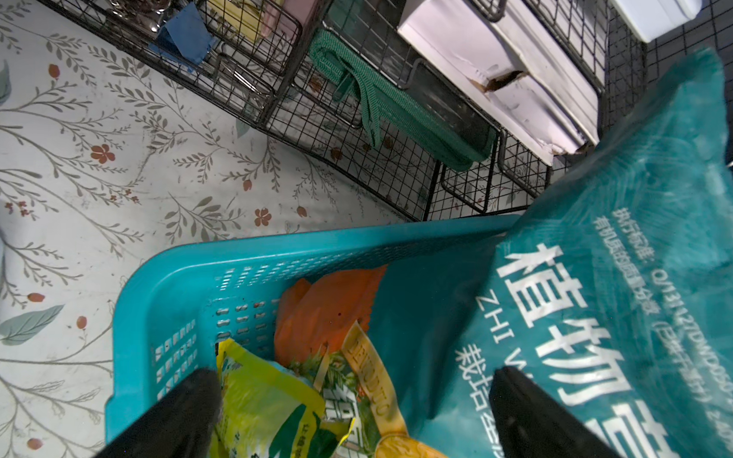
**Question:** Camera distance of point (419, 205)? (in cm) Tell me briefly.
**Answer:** The depth of point (419, 205) is 37.2 cm.

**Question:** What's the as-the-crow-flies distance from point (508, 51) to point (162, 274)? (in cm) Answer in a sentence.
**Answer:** The direct distance between point (508, 51) and point (162, 274) works out to 23.3 cm.

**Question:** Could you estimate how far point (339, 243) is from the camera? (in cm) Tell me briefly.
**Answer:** The camera's distance to point (339, 243) comes out to 19.4 cm.

